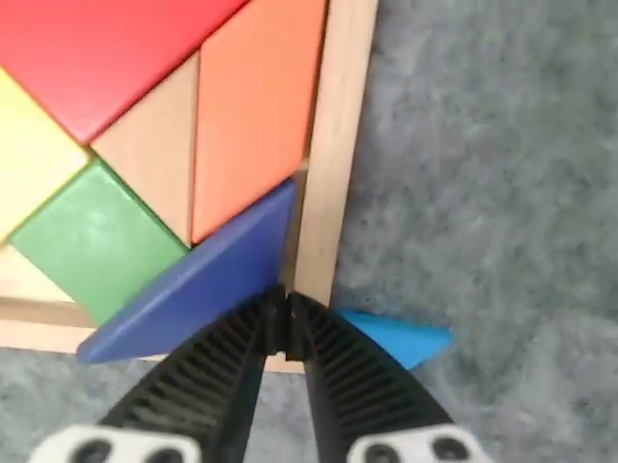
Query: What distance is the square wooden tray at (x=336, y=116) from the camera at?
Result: About 10.1 cm
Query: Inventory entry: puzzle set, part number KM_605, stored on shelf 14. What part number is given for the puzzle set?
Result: KM_605
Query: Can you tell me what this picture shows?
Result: A black gripper reaches over a wooden tray of colourful geometric puzzle pieces on a mottled grey surface.
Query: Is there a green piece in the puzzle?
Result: Yes, there is.
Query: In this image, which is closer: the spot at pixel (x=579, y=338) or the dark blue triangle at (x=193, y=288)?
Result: The dark blue triangle at (x=193, y=288)
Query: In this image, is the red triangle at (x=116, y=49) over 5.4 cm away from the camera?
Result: Yes
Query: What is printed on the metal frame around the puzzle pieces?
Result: The frame is wooden, not metal, and no printing is visible.
